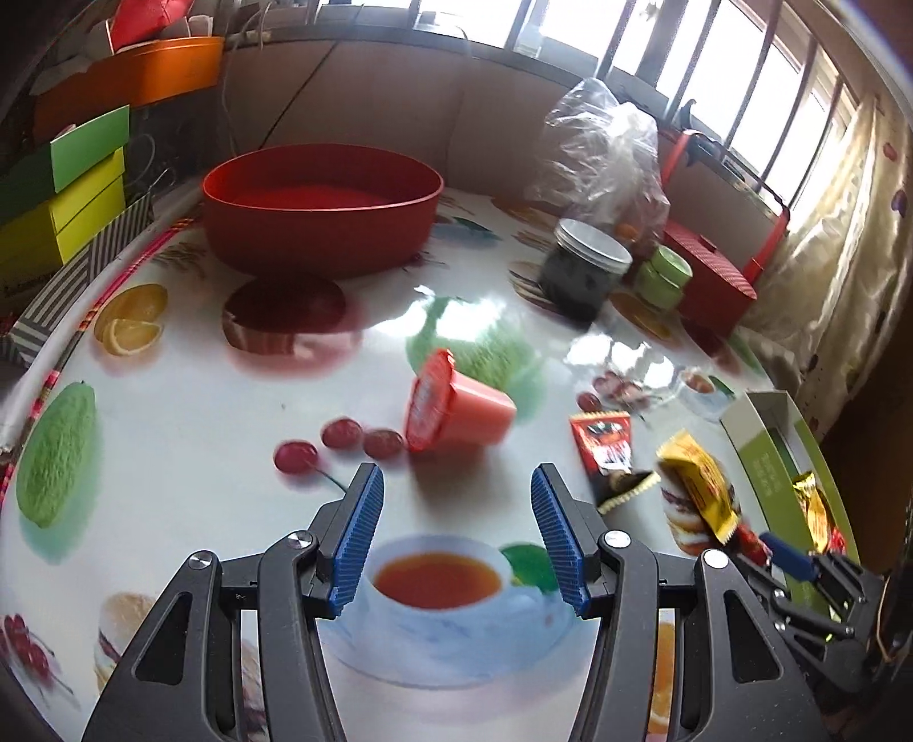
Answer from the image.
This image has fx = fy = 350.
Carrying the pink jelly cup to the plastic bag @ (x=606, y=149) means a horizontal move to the right in the frame.
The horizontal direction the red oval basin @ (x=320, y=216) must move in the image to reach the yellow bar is right.
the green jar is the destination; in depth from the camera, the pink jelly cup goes farther
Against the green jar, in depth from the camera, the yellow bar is closer.
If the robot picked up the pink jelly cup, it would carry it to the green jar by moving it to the right in the frame.
